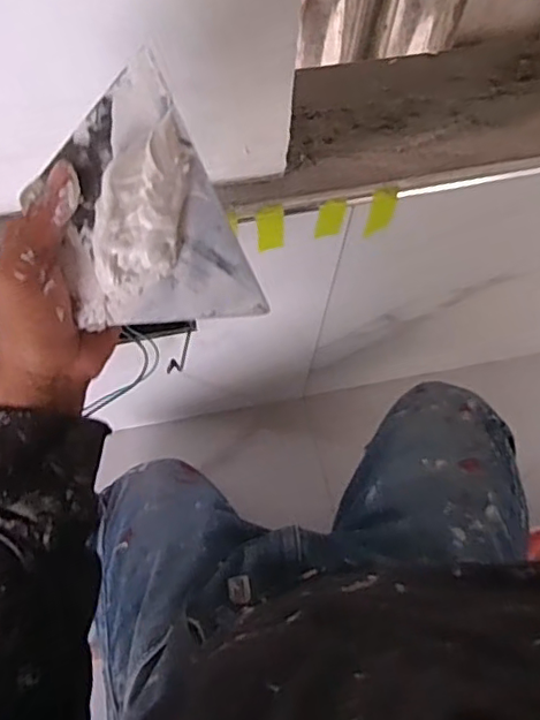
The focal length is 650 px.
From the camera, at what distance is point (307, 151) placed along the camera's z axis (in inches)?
23.85

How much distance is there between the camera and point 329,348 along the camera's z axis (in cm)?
90.5

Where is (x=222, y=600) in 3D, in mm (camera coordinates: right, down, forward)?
(-47, 224, 646)

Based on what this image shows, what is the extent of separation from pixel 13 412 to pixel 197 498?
1.474 ft

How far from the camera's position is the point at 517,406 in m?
1.07

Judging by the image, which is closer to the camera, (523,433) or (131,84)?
(131,84)

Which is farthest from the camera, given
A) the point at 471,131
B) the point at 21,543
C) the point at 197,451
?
the point at 197,451

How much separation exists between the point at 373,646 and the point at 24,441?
0.660 ft

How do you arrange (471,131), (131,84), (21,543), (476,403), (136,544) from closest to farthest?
(131,84) < (21,543) < (471,131) < (136,544) < (476,403)

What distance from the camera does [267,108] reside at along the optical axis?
0.51 m

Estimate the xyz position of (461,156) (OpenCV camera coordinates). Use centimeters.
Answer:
(17.9, -19.3, 61.2)

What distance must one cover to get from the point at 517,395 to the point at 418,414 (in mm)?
330

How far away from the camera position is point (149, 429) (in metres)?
0.96

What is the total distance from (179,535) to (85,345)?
1.364 feet

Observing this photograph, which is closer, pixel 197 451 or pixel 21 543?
pixel 21 543

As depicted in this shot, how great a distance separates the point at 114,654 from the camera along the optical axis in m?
0.67

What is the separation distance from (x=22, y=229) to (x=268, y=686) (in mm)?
237

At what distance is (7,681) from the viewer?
34.8 centimetres

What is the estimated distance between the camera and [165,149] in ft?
1.02

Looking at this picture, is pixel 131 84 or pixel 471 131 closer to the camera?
pixel 131 84

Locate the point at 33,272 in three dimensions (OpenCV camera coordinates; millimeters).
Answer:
(-119, -44, 318)

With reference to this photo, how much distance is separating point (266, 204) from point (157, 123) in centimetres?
27.3

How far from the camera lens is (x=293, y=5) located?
0.41 metres
